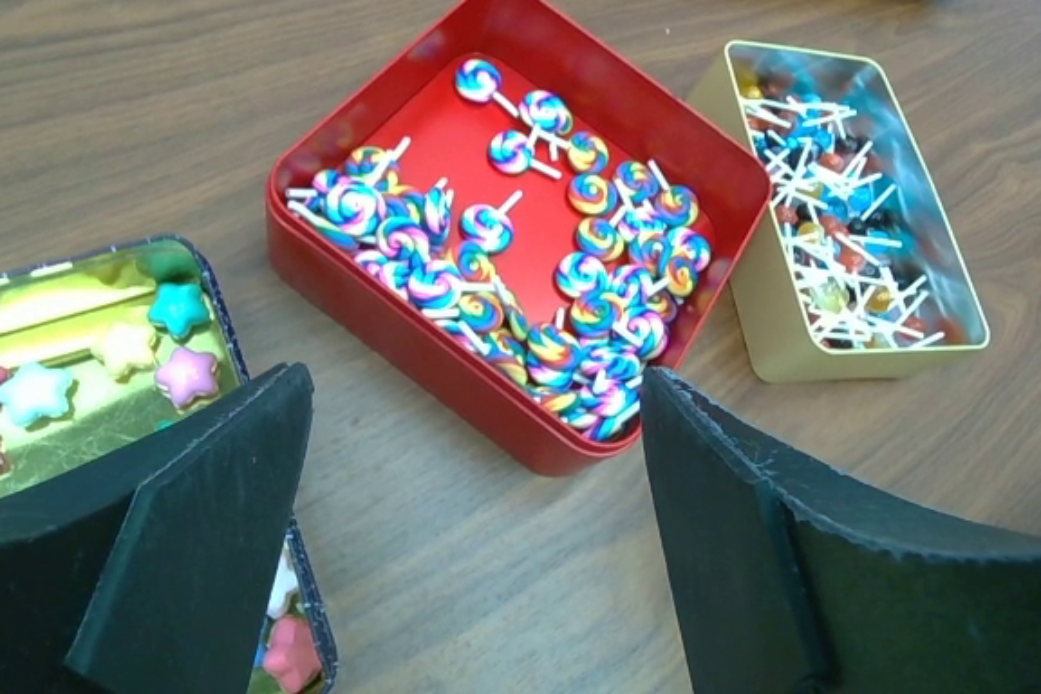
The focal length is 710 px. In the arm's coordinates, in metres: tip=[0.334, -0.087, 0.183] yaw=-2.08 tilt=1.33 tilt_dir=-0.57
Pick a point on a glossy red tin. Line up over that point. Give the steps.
Glossy red tin: at (440, 134)
Going straight down, the gripper lands at: (394, 508)
Offset right in the picture ≈ 0.010 m
Offset up in the picture ≈ 0.191 m
Picture right, in the arm's axes = (cos(yaw), sin(yaw)) = (cos(-2.08), sin(-2.08)) = (-0.487, -0.873)
Picture up, in the arm's axes = (-sin(yaw), cos(yaw)) = (0.873, -0.487)
Move = offset right × picture right + offset up × picture up = 0.010 × (-0.487, -0.873) + 0.191 × (0.873, -0.487) = (0.162, -0.102) m
New position = tip + move = (0.334, -0.087) + (0.162, -0.102) = (0.496, -0.189) m
Distance to move = √(0.162² + (-0.102)²) = 0.191 m
Lined up already (within 0.02 m)? 0.191 ≥ 0.02, so no
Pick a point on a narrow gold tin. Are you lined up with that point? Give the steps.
Narrow gold tin: at (752, 324)
Going straight down, the gripper lands at: (394, 508)
Offset right in the picture ≈ 0.180 m
Offset up in the picture ≈ 0.097 m
Picture right, in the arm's axes = (cos(yaw), sin(yaw)) = (cos(-2.08), sin(-2.08)) = (-0.487, -0.873)
Picture up, in the arm's axes = (-sin(yaw), cos(yaw)) = (0.873, -0.487)
Move = offset right × picture right + offset up × picture up = 0.180 × (-0.487, -0.873) + 0.097 × (0.873, -0.487) = (-0.003, -0.204) m
New position = tip + move = (0.334, -0.087) + (-0.003, -0.204) = (0.331, -0.291) m
Distance to move = √((-0.003)² + (-0.204)²) = 0.204 m
Lined up (within 0.02 m)? 0.204 ≥ 0.02, so no
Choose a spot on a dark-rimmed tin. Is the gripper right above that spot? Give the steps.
Dark-rimmed tin: at (51, 318)
Going straight down, the gripper lands at: (394, 508)
Offset right in the picture ≈ -0.143 m
Offset up in the picture ≈ 0.065 m
Picture right, in the arm's axes = (cos(yaw), sin(yaw)) = (cos(-2.08), sin(-2.08)) = (-0.487, -0.873)
Picture up, in the arm's axes = (-sin(yaw), cos(yaw)) = (0.873, -0.487)
Move = offset right × picture right + offset up × picture up = -0.143 × (-0.487, -0.873) + 0.065 × (0.873, -0.487) = (0.126, 0.093) m
New position = tip + move = (0.334, -0.087) + (0.126, 0.093) = (0.460, 0.006) m
Distance to move = √(0.126² + 0.093²) = 0.157 m
Lined up (within 0.02 m)? 0.157 ≥ 0.02, so no
